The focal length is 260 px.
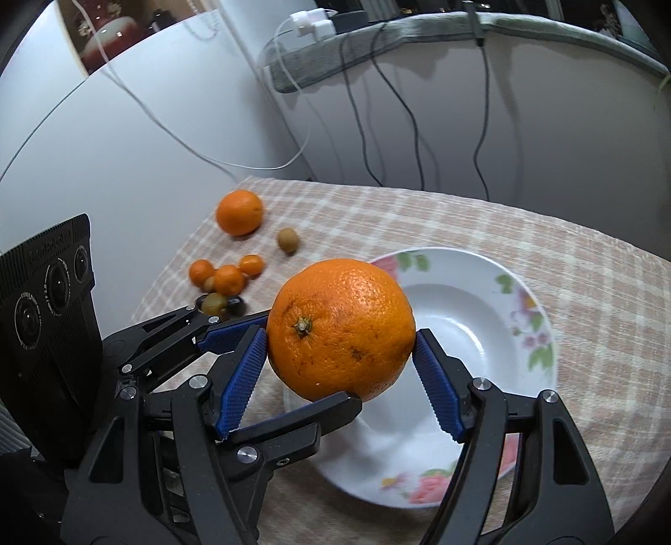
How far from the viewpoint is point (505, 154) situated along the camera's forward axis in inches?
12.77

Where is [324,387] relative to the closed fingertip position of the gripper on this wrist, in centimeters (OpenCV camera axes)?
(-0.6, 1.3, -3.4)

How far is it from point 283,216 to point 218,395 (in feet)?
0.998

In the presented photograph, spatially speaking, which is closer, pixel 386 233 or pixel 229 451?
pixel 229 451

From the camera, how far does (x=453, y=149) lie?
38.2 cm

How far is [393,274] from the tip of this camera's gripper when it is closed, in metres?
0.085

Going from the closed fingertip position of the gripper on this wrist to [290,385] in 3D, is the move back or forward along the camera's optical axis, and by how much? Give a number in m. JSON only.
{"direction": "back", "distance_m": 0.024}

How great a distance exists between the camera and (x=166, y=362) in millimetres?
109

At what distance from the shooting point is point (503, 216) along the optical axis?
0.715ft

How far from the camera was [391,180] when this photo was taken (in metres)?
0.528

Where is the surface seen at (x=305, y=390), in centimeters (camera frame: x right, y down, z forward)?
(-1.3, 5.3, 10.0)

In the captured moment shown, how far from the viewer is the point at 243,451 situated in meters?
0.062

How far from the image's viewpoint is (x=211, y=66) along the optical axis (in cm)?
35.8

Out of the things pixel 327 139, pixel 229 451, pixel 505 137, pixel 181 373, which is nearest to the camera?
pixel 229 451

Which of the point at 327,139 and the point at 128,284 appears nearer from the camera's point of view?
the point at 128,284

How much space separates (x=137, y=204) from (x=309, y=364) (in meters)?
0.449

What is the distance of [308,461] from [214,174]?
50.4 centimetres

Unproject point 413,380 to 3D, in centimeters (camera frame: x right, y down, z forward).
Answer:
(5.3, 8.1, 16.3)

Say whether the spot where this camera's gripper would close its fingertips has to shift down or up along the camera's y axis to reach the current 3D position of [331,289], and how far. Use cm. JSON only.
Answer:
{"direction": "up", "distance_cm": 2.7}

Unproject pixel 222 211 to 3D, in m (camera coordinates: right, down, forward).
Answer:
(-0.161, -0.075, 0.331)

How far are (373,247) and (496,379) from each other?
0.169 metres

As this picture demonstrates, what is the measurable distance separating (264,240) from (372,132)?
0.989 feet

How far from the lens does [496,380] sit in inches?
5.21

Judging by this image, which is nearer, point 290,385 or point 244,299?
point 290,385

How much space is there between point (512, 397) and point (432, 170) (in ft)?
1.495

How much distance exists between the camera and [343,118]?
45.6 centimetres

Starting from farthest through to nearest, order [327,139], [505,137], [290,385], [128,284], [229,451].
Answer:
[327,139] → [128,284] → [505,137] → [290,385] → [229,451]
